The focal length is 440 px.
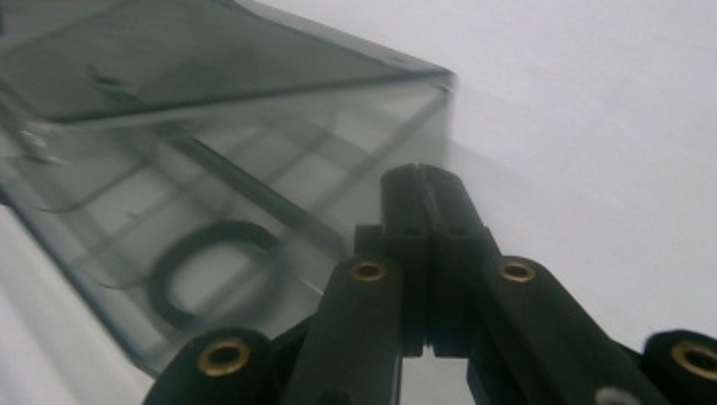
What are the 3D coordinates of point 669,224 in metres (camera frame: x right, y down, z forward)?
(0.116, 0.008, 0.156)

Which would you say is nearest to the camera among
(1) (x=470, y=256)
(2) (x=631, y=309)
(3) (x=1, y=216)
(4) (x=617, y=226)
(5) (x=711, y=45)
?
(1) (x=470, y=256)

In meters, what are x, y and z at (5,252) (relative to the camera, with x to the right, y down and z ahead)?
(-0.143, 0.020, 0.184)

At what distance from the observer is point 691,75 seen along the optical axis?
21.1 cm

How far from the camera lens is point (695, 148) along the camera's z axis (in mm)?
179

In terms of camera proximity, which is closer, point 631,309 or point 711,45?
point 631,309

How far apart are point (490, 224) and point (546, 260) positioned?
0.079ft

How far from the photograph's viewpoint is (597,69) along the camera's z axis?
0.223 m

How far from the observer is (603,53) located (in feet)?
0.758

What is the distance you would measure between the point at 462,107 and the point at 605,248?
0.095 m

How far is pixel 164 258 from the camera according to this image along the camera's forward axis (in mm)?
167

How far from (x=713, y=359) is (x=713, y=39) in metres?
0.256

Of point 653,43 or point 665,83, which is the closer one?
point 665,83

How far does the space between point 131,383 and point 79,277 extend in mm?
57

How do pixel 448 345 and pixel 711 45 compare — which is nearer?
pixel 448 345

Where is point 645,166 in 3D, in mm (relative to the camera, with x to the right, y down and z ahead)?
(120, -15, 175)

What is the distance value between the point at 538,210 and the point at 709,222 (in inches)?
2.42

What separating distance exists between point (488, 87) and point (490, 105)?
1.6 centimetres

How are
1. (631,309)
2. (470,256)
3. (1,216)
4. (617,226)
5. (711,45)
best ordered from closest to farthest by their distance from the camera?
(470,256)
(631,309)
(617,226)
(1,216)
(711,45)

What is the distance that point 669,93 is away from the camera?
204 millimetres

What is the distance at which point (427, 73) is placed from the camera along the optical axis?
0.773 feet

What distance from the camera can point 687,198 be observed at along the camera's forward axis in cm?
16.3

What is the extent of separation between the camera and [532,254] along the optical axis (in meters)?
0.154
